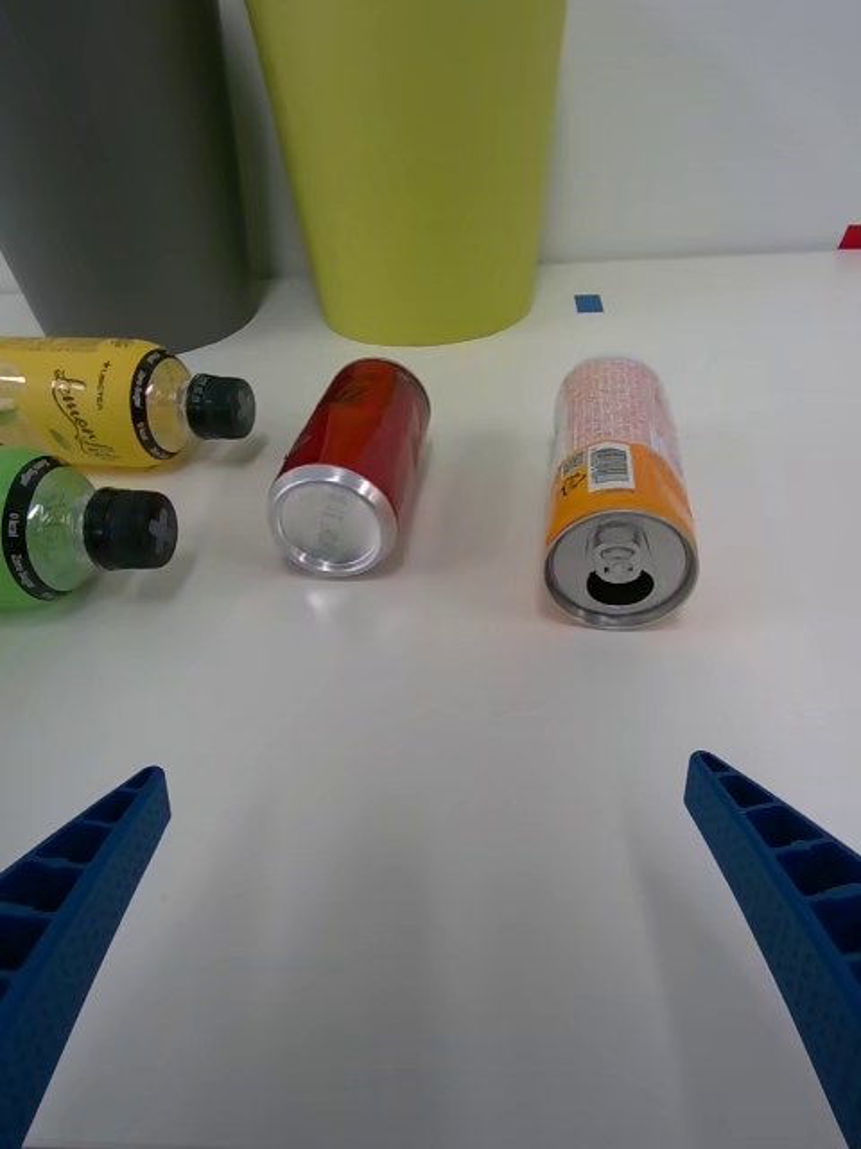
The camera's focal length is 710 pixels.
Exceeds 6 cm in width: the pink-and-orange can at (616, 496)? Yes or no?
No
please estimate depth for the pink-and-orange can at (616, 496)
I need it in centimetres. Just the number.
23.0
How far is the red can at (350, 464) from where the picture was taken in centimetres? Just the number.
25.9
